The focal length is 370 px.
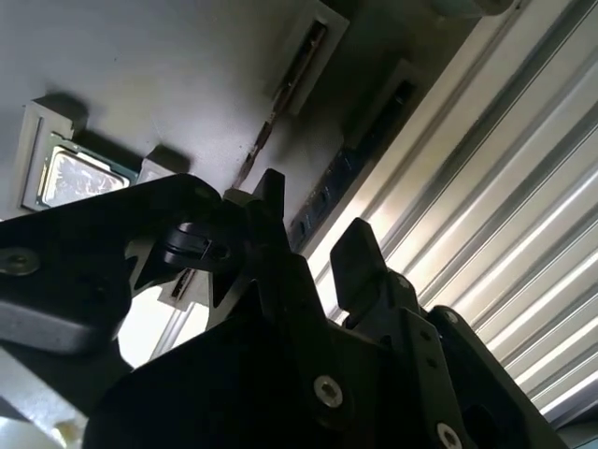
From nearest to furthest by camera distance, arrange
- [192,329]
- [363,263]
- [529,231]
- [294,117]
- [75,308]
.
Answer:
[75,308]
[363,263]
[294,117]
[529,231]
[192,329]

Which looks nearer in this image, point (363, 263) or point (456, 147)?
point (363, 263)

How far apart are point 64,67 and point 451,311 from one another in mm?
169

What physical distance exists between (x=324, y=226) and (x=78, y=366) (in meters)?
0.117

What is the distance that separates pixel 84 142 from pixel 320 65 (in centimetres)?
10.5

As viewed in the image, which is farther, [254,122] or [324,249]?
[324,249]

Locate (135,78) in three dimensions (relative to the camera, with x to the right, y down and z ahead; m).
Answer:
(-0.065, -0.058, 0.147)

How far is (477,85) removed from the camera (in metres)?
0.155

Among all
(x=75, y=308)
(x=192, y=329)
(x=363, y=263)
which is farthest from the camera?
(x=192, y=329)

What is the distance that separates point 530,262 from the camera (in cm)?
19.9

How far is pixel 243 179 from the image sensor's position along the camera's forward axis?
0.166 metres

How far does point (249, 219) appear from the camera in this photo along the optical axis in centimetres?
10.9

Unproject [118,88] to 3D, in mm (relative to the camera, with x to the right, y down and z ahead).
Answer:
(-73, -55, 149)

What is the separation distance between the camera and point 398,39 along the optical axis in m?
0.139

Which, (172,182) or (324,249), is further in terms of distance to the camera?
(324,249)

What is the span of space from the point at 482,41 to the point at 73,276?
16.2 cm

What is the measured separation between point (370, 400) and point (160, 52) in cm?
14.0

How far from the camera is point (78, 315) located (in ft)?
0.204

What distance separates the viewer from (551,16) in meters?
0.142

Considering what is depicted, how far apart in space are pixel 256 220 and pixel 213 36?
0.079m

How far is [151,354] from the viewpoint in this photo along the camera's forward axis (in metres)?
0.235

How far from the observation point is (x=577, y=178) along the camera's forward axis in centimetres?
17.5

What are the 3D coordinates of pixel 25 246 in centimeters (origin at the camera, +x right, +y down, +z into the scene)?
(-5.1, 0.4, 6.8)
